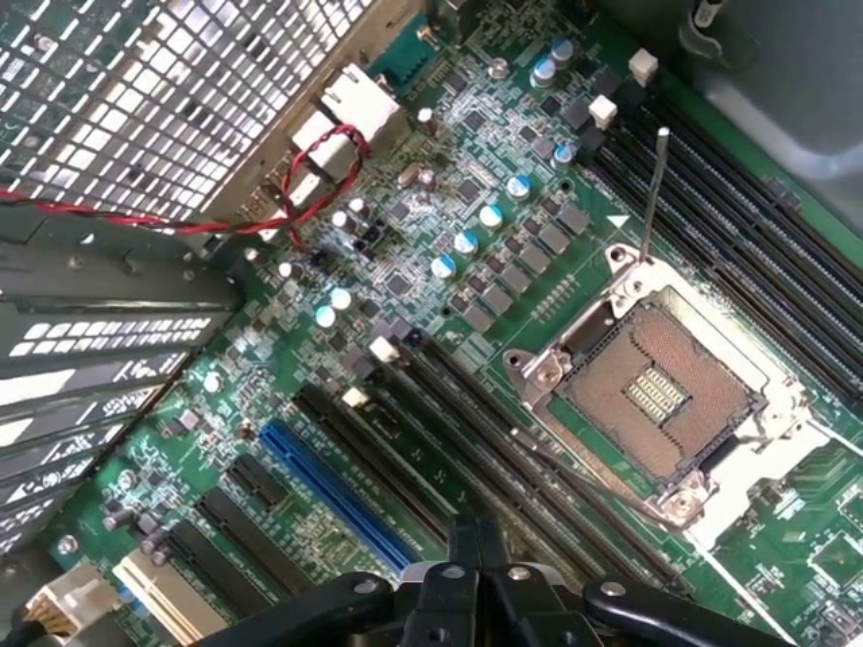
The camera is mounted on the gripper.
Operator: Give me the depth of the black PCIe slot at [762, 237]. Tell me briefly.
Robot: It's 191 mm away.
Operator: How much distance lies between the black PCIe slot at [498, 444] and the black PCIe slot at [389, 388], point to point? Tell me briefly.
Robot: Close to 48 mm.
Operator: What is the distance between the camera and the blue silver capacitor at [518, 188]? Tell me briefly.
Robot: I'd estimate 197 mm.
